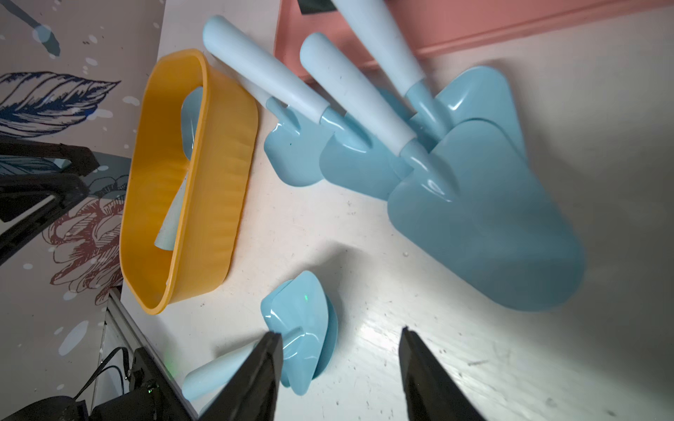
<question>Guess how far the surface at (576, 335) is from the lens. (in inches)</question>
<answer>4.4 inches</answer>
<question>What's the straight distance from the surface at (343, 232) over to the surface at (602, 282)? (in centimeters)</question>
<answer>14.4 centimeters</answer>
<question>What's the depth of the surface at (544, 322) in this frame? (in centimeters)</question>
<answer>11.9 centimeters</answer>
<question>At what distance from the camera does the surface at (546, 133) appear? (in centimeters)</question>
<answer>12.3 centimeters</answer>
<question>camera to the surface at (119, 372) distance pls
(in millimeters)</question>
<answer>410 millimeters</answer>
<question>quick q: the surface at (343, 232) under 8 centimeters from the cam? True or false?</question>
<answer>false</answer>
